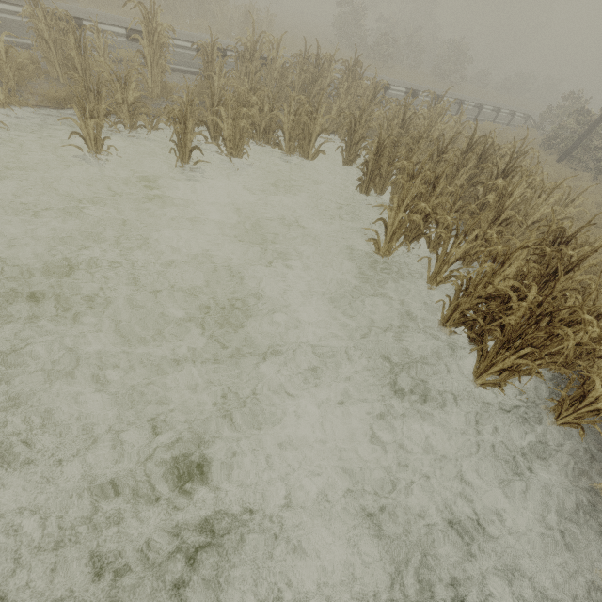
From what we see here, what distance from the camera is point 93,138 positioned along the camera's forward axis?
220 inches

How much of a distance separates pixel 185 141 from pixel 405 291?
5.28 meters

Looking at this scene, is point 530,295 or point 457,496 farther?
point 530,295

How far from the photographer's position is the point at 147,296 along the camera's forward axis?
448cm

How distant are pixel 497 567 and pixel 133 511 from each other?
3486 millimetres

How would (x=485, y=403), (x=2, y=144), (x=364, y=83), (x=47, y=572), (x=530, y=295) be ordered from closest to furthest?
(x=47, y=572) → (x=530, y=295) → (x=485, y=403) → (x=2, y=144) → (x=364, y=83)

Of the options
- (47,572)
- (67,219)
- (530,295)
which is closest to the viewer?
(47,572)

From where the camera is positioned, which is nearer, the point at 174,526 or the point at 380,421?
the point at 174,526

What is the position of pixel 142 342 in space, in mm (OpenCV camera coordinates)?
(-2082, 550, 3953)

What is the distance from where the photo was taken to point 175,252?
5.28 meters

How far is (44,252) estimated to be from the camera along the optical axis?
15.0 ft

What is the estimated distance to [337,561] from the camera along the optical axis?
276 cm

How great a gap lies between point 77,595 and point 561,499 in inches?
190

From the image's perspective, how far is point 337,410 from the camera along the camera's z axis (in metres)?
3.76

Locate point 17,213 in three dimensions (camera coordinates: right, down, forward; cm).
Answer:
(-471, -146, 500)

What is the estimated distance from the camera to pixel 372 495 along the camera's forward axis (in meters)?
3.17

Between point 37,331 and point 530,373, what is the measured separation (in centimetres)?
636

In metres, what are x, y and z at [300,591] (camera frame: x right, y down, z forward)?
(0.00, 2.49, 2.58)

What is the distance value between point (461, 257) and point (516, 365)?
6.09 ft

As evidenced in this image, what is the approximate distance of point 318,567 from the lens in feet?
8.87

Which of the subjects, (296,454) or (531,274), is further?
(531,274)

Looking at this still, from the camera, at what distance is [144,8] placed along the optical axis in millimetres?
6582

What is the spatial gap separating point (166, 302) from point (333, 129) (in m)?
8.18
